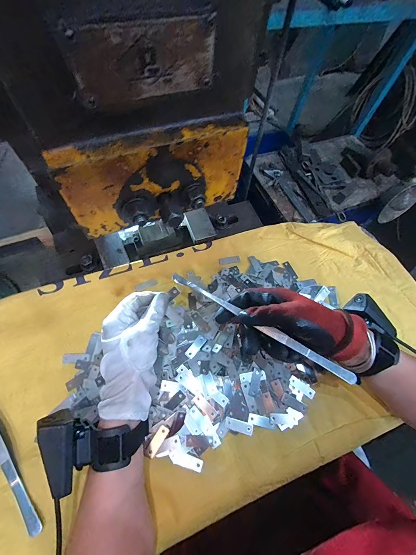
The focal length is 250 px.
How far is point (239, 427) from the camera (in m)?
0.313
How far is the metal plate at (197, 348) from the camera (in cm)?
34.8
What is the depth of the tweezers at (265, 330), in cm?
30.8
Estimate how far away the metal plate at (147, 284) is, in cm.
40.6
